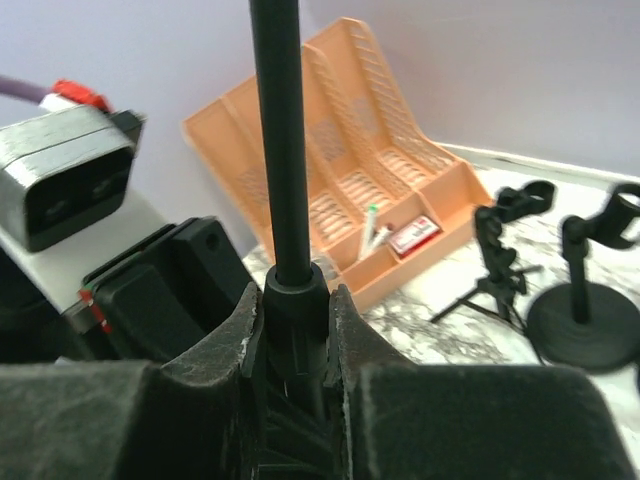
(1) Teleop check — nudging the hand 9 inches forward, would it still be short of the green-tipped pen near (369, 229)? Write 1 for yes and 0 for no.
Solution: 1
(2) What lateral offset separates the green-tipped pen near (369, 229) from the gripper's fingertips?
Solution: Maybe 0.074 meters right.
